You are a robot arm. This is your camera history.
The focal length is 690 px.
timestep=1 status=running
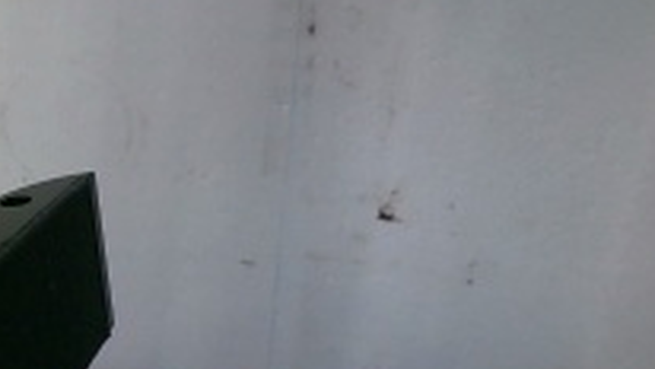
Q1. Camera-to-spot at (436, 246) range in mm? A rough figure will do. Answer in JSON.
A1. {"result_mm": 267}

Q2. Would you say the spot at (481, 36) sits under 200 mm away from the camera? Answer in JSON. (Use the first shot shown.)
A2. {"result": false}

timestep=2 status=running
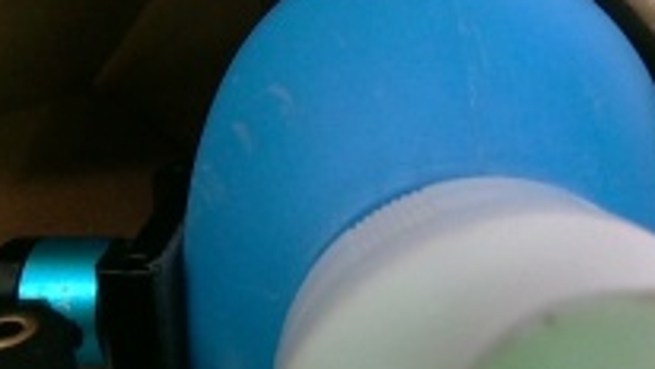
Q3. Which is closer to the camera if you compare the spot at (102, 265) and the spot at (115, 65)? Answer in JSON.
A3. {"result": "spot at (102, 265)"}

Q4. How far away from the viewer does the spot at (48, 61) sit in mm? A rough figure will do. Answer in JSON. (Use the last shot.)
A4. {"result_mm": 170}

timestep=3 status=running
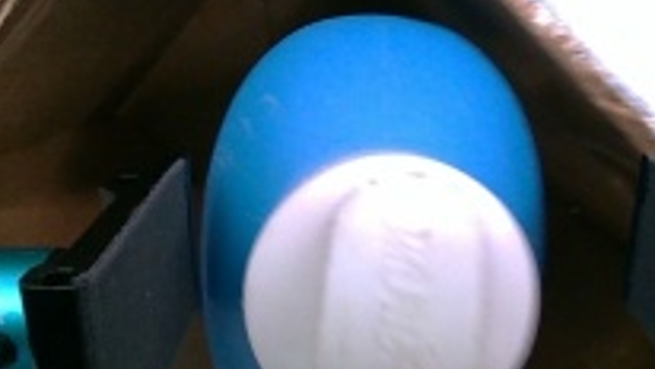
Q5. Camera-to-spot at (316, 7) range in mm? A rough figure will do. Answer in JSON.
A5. {"result_mm": 253}

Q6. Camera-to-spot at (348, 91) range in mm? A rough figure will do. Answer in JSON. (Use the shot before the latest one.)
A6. {"result_mm": 86}

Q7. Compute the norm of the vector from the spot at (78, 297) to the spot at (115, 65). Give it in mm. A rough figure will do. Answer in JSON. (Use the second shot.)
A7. {"result_mm": 159}

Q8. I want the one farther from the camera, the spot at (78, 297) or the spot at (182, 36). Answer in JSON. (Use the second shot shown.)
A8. {"result": "spot at (182, 36)"}

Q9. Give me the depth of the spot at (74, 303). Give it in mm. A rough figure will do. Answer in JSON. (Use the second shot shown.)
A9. {"result_mm": 85}

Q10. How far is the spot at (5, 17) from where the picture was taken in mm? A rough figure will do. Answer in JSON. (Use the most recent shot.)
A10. {"result_mm": 102}

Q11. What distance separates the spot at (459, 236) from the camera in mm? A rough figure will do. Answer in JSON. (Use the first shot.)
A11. {"result_mm": 266}

